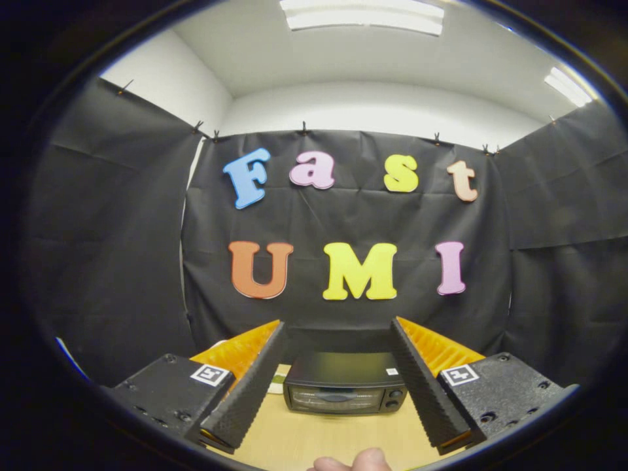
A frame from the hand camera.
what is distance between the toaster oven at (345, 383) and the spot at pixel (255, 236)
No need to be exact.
The spot at pixel (255, 236) lies at a distance from the toaster oven at (345, 383) of about 79 cm.
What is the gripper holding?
The gripper isn't holding anything; its jaws are open.
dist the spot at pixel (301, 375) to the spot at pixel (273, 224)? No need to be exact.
The Euclidean distance from the spot at pixel (301, 375) to the spot at pixel (273, 224) measures 74 cm.
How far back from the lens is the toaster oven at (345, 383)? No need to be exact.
From the lens, the toaster oven at (345, 383) is about 43 cm away.
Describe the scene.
A fisheye view shows an open gripper with black and orange jaws over a light wooden surface, with a black toaster oven between them. Behind it, colorful letters spelling "Fast UMI" hang on black fabric. Ceiling lights and white walls are visible above, and fingertips show at the bottom edge.
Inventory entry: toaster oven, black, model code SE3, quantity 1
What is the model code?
The model code is SE3.
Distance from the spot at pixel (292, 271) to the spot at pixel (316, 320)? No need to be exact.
A string stretched from the spot at pixel (316, 320) to the spot at pixel (292, 271) would measure 28 cm.
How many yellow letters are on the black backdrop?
Two yellow letters.
